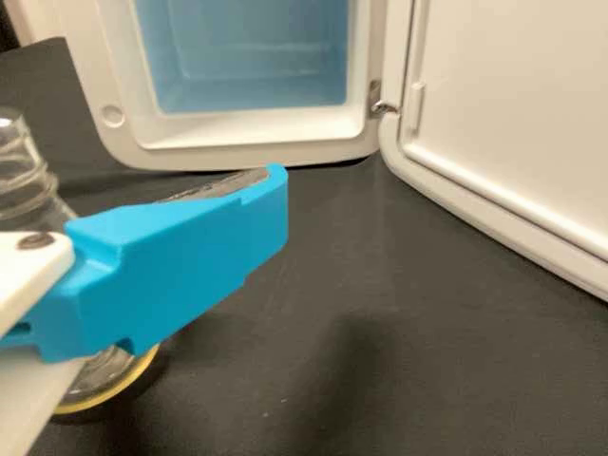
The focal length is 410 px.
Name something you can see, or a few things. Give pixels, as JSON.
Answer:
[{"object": "flask", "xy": [20, 167]}]

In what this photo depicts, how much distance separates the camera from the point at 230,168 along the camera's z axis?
1.317ft

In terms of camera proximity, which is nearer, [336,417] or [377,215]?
[336,417]

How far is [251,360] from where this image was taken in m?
0.221

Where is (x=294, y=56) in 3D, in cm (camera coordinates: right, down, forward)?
(-0.6, -19.8, 47.8)

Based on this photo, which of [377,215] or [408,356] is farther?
[377,215]

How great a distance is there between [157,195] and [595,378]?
33.5cm

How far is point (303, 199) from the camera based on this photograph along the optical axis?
351 mm

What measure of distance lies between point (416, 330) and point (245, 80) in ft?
1.277

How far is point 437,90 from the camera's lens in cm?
30.2

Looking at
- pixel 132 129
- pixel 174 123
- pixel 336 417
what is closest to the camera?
pixel 336 417

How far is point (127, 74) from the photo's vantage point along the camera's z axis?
1.210ft

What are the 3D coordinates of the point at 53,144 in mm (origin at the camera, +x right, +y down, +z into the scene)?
(-278, -95, 472)

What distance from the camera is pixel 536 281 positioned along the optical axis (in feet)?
0.841

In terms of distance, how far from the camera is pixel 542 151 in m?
0.243

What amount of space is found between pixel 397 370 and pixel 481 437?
0.045m

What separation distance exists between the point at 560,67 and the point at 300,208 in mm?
193

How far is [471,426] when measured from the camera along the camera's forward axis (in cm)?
18.7
